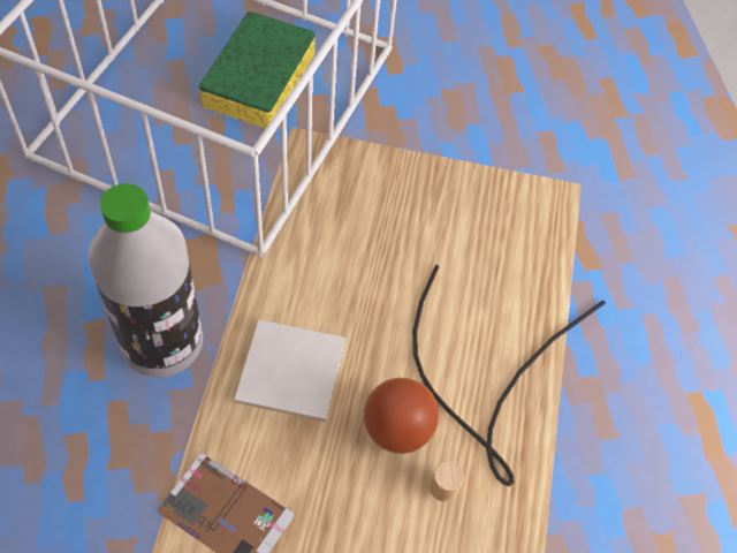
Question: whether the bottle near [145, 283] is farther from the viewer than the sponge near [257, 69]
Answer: No.

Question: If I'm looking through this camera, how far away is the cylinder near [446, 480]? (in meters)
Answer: 0.668

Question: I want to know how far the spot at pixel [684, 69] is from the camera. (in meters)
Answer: 0.945

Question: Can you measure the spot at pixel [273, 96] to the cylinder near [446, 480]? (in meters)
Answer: 0.391

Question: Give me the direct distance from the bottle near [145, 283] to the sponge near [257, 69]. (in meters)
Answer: 0.324

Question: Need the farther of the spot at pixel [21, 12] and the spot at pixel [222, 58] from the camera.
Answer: spot at pixel [222, 58]

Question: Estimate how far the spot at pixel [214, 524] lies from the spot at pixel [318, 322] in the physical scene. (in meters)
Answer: 0.185

